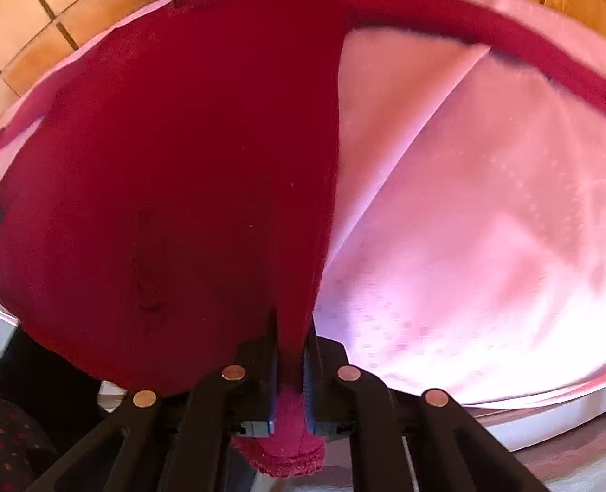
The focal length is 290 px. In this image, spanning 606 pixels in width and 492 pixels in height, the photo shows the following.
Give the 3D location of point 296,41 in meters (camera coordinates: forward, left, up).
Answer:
(0.199, 0.003, 0.176)

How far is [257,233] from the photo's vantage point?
0.146m

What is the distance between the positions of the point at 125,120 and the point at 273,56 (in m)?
0.140

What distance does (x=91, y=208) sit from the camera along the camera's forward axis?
17.0cm

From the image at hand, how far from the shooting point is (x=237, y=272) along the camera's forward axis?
0.468 ft

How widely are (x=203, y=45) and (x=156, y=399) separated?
0.992 ft

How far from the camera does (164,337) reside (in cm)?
13.6

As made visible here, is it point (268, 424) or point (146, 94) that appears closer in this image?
point (268, 424)

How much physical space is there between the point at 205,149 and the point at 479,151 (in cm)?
17.1

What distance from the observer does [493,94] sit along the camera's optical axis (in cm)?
15.8

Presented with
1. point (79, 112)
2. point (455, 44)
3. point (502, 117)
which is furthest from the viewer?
point (79, 112)

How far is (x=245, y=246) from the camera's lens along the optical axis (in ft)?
0.477

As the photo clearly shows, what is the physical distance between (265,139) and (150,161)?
0.279ft

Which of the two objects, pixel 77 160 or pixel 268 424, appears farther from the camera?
pixel 77 160

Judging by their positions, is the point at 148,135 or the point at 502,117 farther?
the point at 148,135

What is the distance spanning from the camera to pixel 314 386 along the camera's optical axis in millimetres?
76

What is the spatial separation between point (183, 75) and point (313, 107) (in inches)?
5.30

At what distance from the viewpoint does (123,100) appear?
8.46 inches

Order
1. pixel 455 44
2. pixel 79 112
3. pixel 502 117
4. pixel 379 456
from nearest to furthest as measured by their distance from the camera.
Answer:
pixel 379 456
pixel 502 117
pixel 455 44
pixel 79 112

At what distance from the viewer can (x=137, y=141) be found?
184 mm

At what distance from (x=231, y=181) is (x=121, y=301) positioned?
0.327 feet

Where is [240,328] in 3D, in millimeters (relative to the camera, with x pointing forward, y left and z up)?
(132, 30, -40)

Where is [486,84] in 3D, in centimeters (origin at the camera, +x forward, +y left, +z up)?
(16.3, -14.6, 12.6)
